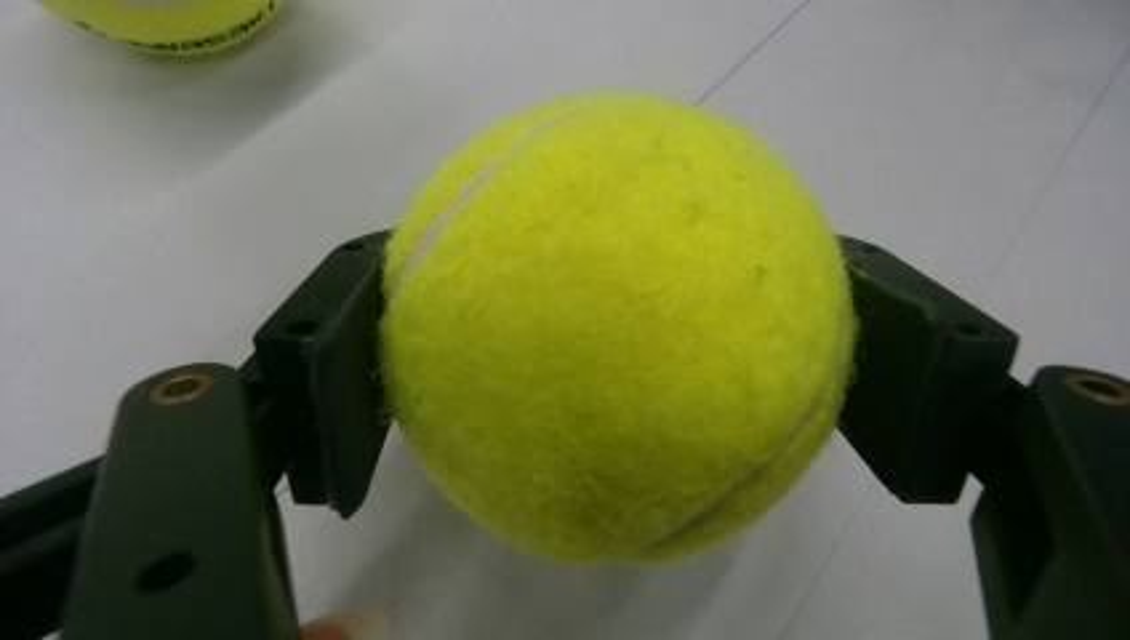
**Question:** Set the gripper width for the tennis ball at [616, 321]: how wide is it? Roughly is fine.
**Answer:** I'd say 0.07 m.

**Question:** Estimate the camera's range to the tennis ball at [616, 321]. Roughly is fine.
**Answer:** 0.07 m, roughly.

